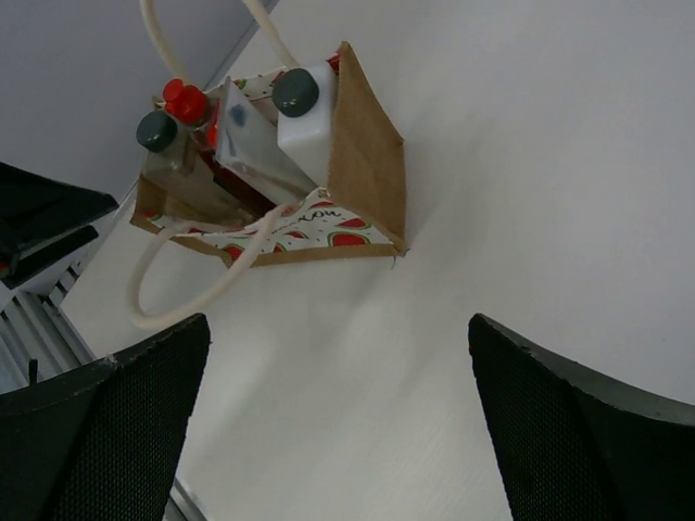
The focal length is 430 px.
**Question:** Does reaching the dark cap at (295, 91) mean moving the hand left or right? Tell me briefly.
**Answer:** Hmm, left.

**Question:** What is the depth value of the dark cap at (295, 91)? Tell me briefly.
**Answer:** Around 12 in.

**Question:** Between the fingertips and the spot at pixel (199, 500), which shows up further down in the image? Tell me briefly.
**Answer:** In the image, the spot at pixel (199, 500) appears further down.

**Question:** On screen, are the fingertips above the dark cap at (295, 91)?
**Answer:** No.

